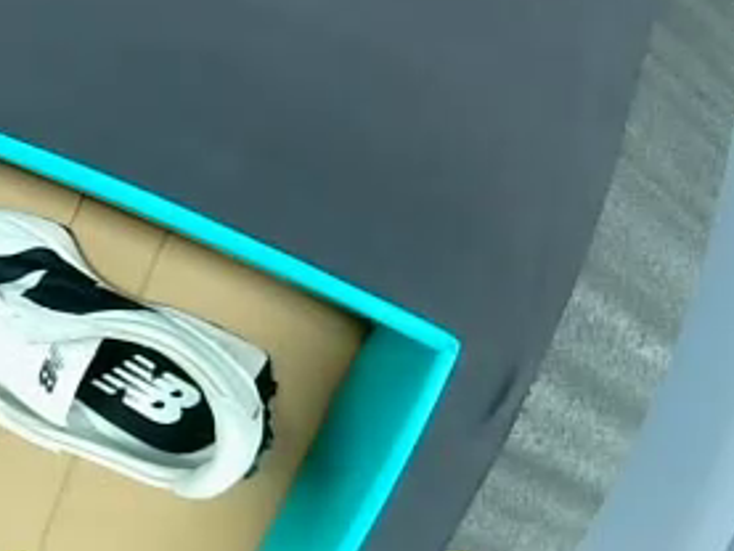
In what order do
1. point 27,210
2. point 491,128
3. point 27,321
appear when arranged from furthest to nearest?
1. point 491,128
2. point 27,210
3. point 27,321

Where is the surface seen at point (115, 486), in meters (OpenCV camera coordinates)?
(-0.168, 0.142, 0.332)

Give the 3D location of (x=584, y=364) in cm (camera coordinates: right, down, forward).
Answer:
(17.3, 6.3, 41.4)

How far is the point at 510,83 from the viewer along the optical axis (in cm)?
39.9

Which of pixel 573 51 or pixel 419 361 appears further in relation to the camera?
pixel 573 51

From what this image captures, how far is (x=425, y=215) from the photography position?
38.2 centimetres

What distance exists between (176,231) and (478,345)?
21.9 centimetres

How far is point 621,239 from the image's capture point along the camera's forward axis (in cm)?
42.1

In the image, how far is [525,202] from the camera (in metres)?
0.399

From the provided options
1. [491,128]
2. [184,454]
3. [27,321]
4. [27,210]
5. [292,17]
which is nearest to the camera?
[27,321]

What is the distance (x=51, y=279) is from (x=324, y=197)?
18.0 centimetres

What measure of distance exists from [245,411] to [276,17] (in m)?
0.270

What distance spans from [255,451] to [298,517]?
0.278 feet

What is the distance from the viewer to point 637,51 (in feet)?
1.406

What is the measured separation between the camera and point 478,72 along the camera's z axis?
0.393 meters

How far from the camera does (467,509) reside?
391 mm

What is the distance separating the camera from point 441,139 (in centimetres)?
38.6

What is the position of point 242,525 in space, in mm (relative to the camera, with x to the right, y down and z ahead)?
(-81, 172, 351)

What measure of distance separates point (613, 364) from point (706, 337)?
0.119 metres

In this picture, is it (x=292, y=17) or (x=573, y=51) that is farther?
(x=573, y=51)

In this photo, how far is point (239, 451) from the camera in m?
0.243

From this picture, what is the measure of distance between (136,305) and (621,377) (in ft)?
1.213

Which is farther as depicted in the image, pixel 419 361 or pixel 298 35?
pixel 298 35
